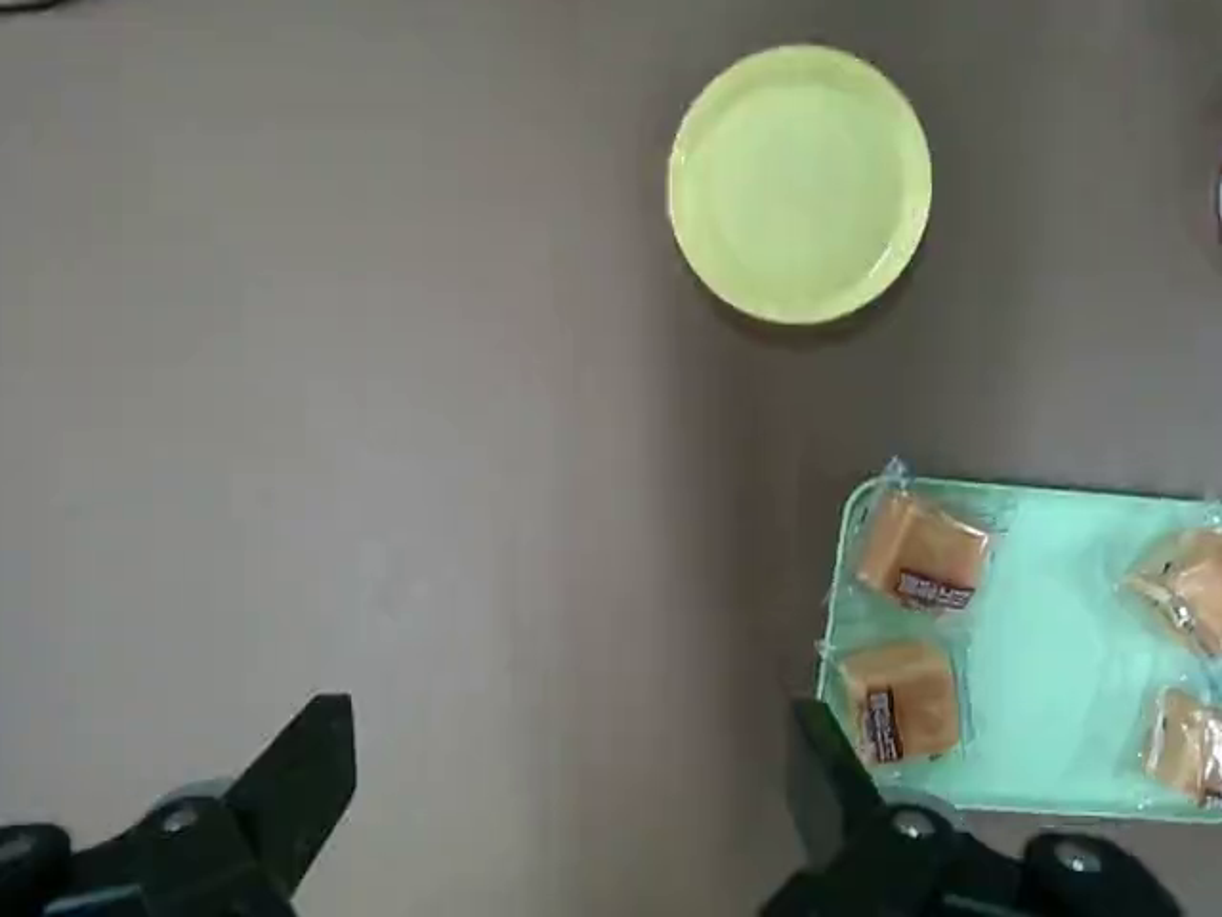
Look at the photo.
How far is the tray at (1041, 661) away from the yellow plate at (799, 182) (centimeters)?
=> 41.8 cm
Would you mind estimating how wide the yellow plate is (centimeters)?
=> 18.6 cm
